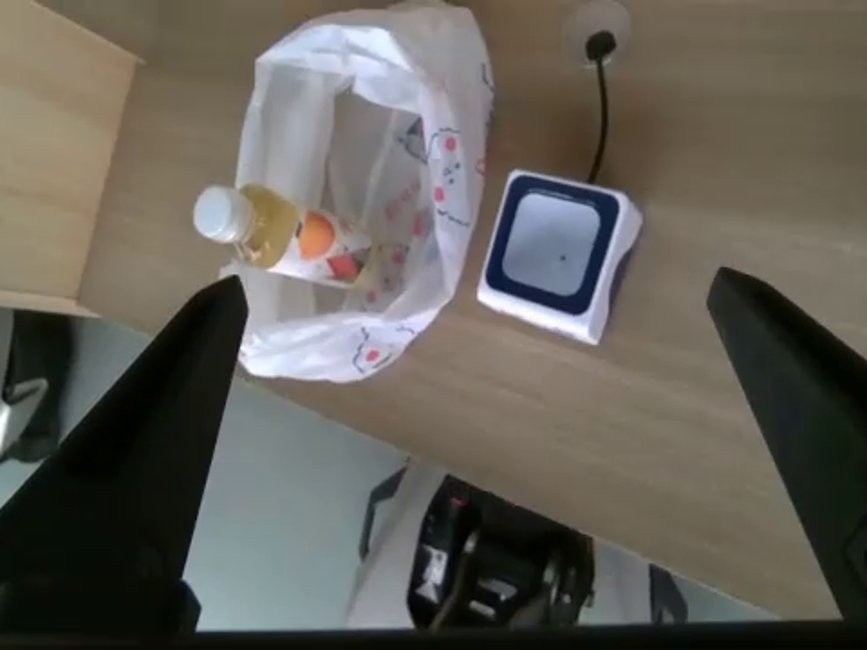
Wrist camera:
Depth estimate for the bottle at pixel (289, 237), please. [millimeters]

470 mm

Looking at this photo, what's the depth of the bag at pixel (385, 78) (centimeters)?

48.8 cm

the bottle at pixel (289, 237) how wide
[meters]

0.055 m

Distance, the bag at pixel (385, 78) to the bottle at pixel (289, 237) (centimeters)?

15.4 cm

